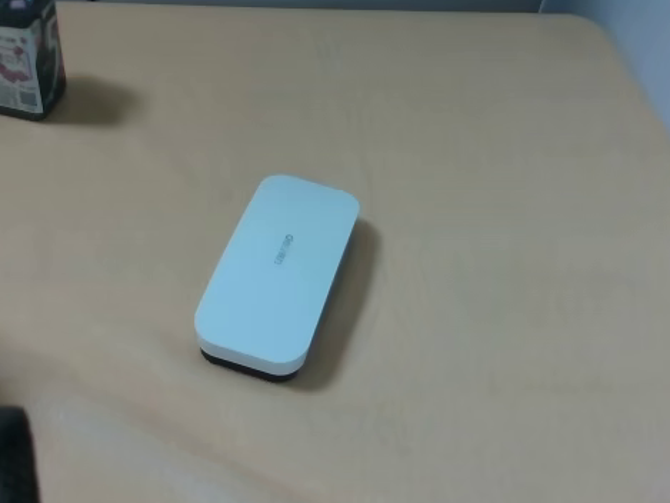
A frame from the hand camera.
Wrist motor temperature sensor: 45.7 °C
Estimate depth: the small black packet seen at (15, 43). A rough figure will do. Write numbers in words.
five hundred fourteen millimetres
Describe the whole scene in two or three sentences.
A white, rounded rectangular object with a dark underside and small grey lettering rests on a light wood-coloured surface. Part of a dark printed box shows at the top left, and a black shape pokes in at the lower left edge. Most of the surface is otherwise clear.
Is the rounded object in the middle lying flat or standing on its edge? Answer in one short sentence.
It is lying flat.
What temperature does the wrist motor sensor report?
45.7 °C
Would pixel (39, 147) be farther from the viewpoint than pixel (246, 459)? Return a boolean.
true
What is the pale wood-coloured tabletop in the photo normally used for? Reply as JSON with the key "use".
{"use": "holding things up on a flat surface"}
